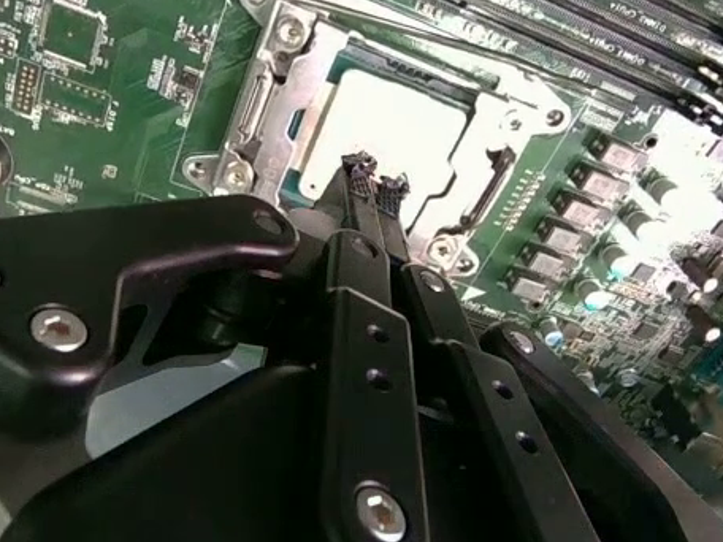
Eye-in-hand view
please estimate depth for the cpu cover located at x=279, y=62 -> approx. 17.2 centimeters
The point at x=218, y=406 vs the point at x=639, y=87: is the first one farther from the camera? True or false? -> false
camera-to-point at x=241, y=203 minus camera-to-point at x=153, y=474? -> approx. 4.8 centimeters
